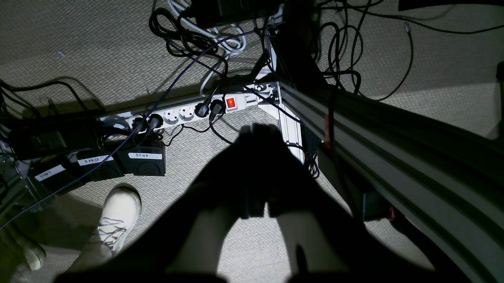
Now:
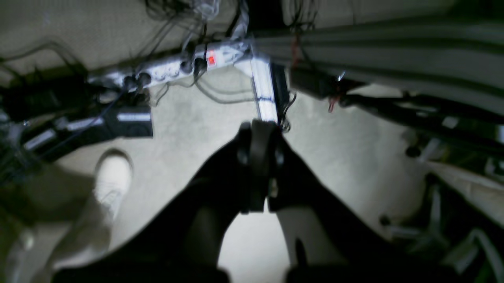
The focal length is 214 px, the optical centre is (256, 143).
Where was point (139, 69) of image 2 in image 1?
[151, 110]
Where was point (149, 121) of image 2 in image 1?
[161, 159]
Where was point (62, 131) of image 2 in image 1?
[73, 166]
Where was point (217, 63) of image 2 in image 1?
[238, 106]
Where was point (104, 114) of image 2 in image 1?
[116, 151]
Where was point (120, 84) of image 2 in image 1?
[130, 125]
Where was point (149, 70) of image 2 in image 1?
[161, 111]
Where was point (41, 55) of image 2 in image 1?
[55, 89]
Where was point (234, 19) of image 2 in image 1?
[261, 56]
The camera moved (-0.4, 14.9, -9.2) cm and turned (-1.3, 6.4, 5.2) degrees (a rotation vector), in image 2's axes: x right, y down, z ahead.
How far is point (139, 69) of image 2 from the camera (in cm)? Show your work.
Match in image 1: (151, 110)
Lens distortion: small
Without the rotation = (151, 110) rotated by (1.3, -6.4, -5.2) degrees = (116, 114)
Parallax in y = 114 - 69 = 45 px
Pixels from centre = 114 - 143 = -29 px
Depth = (focal length * move down - pixels from centre * move ahead) / parallax = (214 * 14.9 - (-29) * (-9.2)) / 45 = (3188.6 - 266.8) / 45 = 2921.8 / 45 = 64.9 cm
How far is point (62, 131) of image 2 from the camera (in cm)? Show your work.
Match in image 1: (73, 166)
Lens distortion: small
Without the rotation = (73, 166) rotated by (1.3, -6.4, -5.2) degrees = (31, 183)
Parallax in y = 183 - 131 = 52 px
Pixels from centre = 183 - 143 = 40 px
Depth = (focal length * move down - pixels from centre * move ahead) / parallax = (214 * 14.9 - 40 * (-9.2)) / 52 = (3188.6 - (-368)) / 52 = 3556.6 / 52 = 68.4 cm
